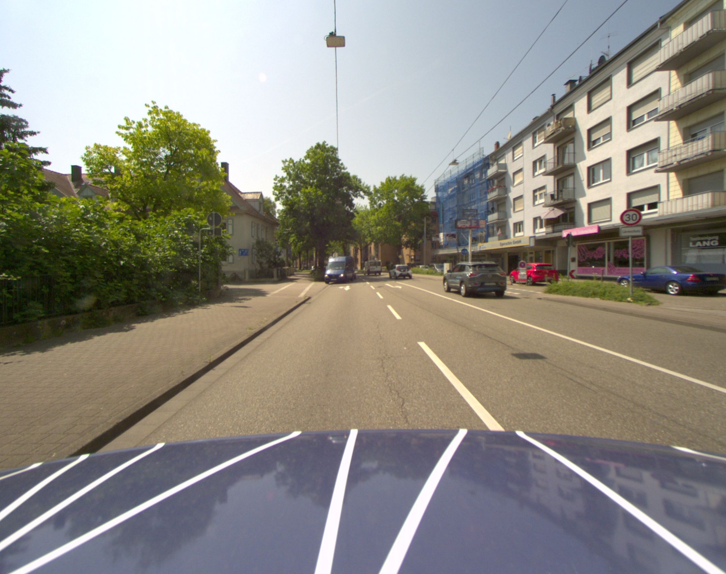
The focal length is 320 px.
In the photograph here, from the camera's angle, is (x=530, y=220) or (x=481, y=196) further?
(x=481, y=196)

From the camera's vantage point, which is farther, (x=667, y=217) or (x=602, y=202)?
(x=602, y=202)

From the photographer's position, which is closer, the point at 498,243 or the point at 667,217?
the point at 667,217

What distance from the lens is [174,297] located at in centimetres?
1133

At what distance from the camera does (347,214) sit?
124ft

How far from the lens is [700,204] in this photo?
15998mm

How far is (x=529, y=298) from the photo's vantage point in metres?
15.0

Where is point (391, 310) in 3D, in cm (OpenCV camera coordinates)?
(102, 83, 1202)

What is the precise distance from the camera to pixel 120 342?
22.8 feet

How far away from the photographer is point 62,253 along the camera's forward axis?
7.27 metres

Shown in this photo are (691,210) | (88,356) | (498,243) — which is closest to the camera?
(88,356)

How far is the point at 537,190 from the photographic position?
3194 centimetres

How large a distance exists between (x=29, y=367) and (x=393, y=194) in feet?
187

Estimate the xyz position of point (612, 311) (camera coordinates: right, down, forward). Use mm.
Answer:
(7773, 734, 10372)

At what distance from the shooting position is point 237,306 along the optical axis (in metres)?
12.9

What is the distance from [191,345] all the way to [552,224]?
30.5 m

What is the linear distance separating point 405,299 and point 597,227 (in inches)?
601

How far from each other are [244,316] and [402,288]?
13162mm

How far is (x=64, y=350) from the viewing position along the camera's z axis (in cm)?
624

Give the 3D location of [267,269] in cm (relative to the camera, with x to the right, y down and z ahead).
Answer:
(-991, -182, 3264)

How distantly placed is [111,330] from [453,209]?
159ft

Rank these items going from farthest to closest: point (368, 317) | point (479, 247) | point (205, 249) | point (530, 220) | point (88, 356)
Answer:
point (479, 247) > point (530, 220) > point (205, 249) > point (368, 317) > point (88, 356)

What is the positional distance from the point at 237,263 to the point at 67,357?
84.3ft
